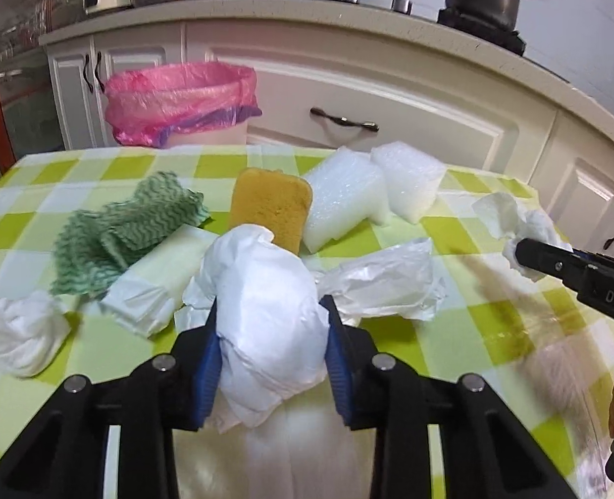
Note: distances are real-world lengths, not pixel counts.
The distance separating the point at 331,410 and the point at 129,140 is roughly 15.2 inches.
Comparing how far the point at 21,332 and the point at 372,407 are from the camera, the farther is the point at 21,332.
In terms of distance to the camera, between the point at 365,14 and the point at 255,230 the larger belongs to the point at 365,14.
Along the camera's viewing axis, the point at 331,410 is 6.0 inches out.
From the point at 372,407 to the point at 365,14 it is 19.6 inches.
